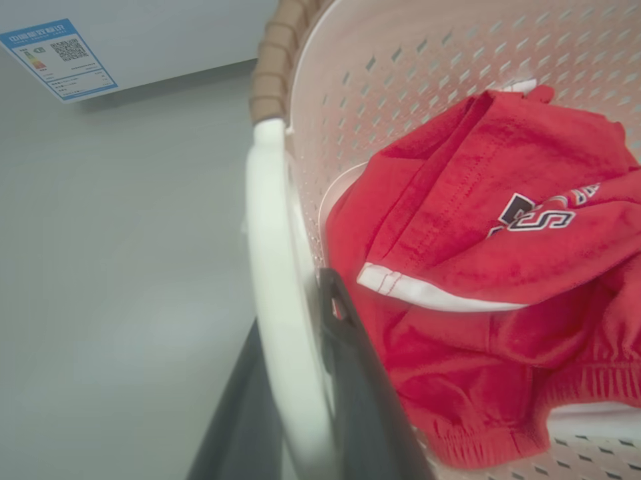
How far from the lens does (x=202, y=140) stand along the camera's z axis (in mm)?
318

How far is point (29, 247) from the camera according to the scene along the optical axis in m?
0.375

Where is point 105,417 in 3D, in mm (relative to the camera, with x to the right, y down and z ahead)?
(-205, 169, 292)

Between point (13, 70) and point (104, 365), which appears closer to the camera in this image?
point (104, 365)

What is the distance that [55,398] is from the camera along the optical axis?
0.324 metres

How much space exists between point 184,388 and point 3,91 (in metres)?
0.460

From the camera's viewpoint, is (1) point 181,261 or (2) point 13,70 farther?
(2) point 13,70

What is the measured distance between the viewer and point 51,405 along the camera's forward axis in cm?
32.4

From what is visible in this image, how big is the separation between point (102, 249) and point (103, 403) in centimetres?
16.3

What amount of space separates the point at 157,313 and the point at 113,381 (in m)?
0.077

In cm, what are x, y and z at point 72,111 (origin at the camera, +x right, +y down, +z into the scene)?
(-31.8, -16.6, 40.9)

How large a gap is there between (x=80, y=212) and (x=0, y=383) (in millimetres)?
216

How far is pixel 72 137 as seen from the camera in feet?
1.332

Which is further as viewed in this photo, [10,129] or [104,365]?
[10,129]

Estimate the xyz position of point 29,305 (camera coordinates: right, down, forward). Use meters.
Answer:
(-0.341, 0.076, 0.362)

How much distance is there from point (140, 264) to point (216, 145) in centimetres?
14.4

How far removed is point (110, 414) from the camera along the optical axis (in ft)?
0.955

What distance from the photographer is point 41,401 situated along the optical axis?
33.3cm

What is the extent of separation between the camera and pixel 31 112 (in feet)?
1.332

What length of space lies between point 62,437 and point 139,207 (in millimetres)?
245

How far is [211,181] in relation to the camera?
0.988 feet
